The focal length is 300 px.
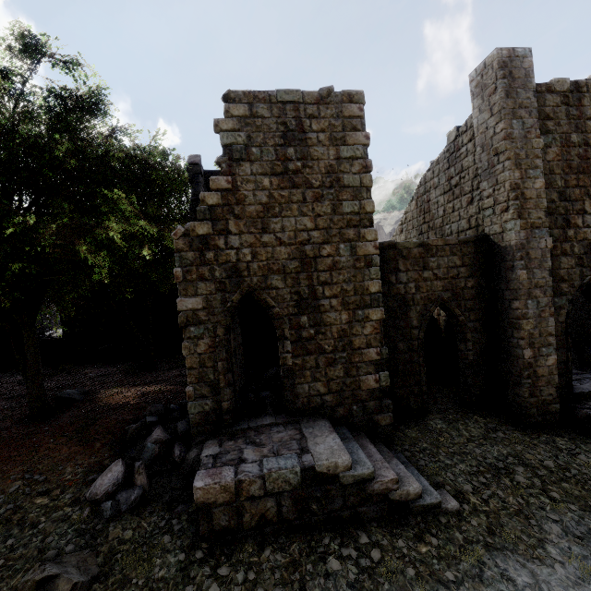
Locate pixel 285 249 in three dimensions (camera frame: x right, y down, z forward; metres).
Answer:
(-0.29, -1.35, 8.76)

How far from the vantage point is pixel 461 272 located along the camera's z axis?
1091 cm

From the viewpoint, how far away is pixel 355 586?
5480mm

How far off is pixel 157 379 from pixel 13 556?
903cm

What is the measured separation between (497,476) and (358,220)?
810 cm

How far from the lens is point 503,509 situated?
7.11 meters

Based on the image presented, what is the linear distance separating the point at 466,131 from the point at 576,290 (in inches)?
283

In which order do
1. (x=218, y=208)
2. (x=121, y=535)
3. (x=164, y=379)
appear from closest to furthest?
1. (x=121, y=535)
2. (x=218, y=208)
3. (x=164, y=379)

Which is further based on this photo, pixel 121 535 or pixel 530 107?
pixel 530 107

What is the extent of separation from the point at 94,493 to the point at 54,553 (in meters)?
1.26

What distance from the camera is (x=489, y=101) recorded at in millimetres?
10164

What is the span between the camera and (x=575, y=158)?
10.5 meters

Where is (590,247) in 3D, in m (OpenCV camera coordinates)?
(10.59, -1.71, 10.61)

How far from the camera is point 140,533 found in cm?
638

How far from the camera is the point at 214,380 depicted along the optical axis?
847 centimetres

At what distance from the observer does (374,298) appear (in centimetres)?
913

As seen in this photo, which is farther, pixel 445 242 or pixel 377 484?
pixel 445 242

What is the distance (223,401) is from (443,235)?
1207 centimetres

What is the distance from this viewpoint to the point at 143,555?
19.5 feet

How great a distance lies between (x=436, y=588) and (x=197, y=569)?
14.8 feet

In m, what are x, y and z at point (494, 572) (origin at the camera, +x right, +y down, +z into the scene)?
(3.88, 5.41, 5.76)

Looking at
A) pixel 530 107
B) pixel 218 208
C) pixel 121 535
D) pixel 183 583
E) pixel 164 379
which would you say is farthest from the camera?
pixel 164 379

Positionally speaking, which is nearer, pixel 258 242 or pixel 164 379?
pixel 258 242
